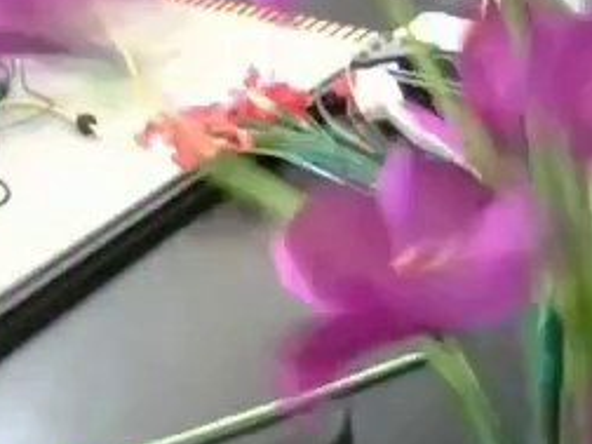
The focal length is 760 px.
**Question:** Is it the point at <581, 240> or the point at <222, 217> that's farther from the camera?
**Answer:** point at <222, 217>

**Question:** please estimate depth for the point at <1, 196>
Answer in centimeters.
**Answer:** 254.0

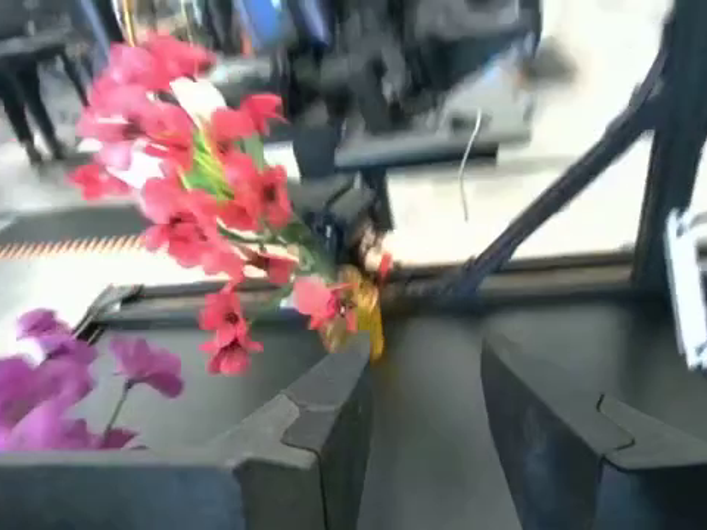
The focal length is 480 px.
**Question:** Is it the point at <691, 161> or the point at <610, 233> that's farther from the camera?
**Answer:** point at <610, 233>

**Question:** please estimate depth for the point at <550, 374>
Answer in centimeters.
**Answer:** 8.0

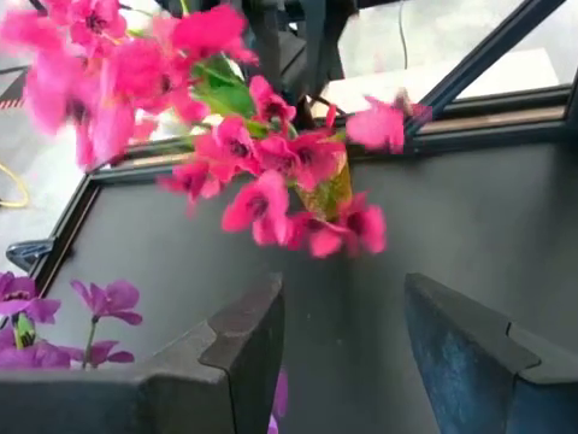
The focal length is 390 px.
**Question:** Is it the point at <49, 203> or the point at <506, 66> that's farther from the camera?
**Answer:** point at <49, 203>

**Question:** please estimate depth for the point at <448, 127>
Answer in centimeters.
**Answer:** 51.0

